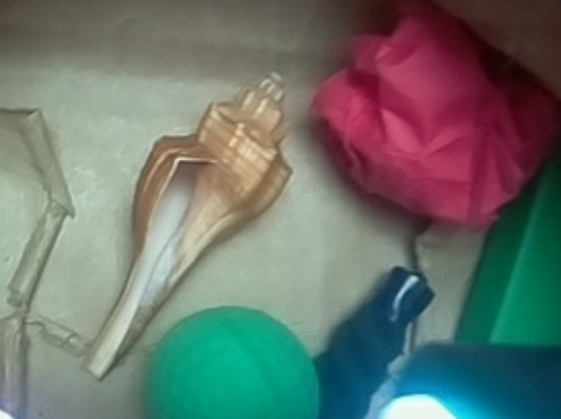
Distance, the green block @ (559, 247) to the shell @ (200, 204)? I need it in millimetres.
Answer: about 92 millimetres
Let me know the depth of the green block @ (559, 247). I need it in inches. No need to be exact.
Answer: about 7 inches
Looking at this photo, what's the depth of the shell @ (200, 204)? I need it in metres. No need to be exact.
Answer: about 0.17 metres
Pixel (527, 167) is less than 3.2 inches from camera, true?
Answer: no
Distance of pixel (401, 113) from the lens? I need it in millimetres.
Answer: about 161 millimetres
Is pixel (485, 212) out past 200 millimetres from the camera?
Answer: no
